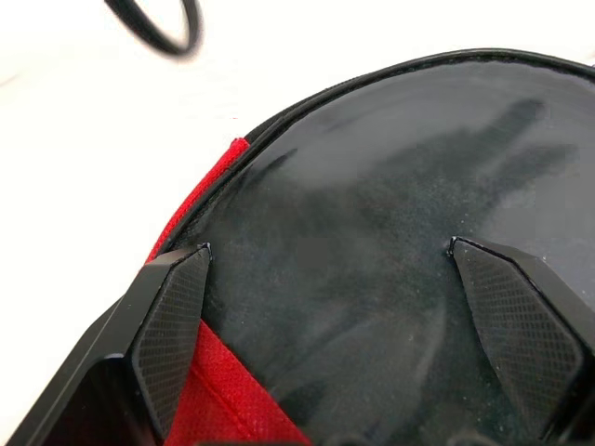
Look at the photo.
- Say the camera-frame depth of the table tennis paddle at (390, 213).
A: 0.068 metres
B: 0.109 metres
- B: 0.109 metres
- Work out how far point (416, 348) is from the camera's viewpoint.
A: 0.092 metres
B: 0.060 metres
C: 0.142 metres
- A: 0.092 metres
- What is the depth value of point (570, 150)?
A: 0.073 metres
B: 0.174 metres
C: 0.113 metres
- C: 0.113 metres
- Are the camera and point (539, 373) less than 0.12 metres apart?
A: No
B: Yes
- B: Yes
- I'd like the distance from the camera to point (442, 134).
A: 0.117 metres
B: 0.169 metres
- A: 0.117 metres
